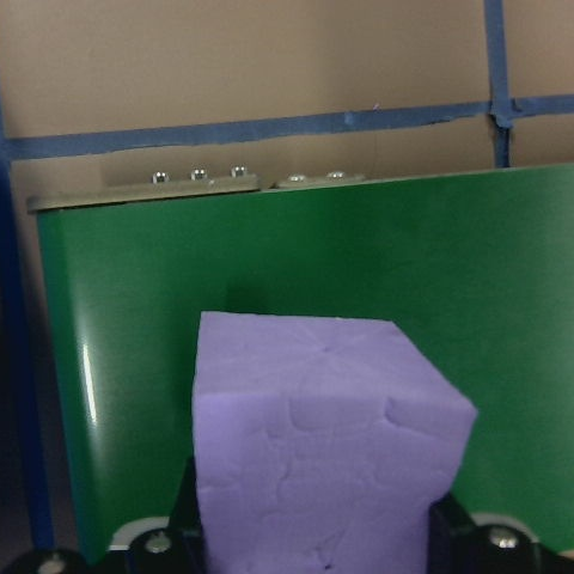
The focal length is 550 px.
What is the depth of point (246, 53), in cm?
26.3
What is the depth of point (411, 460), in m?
0.129
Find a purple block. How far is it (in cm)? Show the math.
Position in the image: (331, 433)
Edges: (195, 443), (465, 443)
Apparent size = 465 - 195 = 270 px
True size ≈ 6.2 cm
Distance = focal length × true size / apparent size = 550 × 6.2 / 270 = 12.6 cm
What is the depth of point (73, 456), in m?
0.199
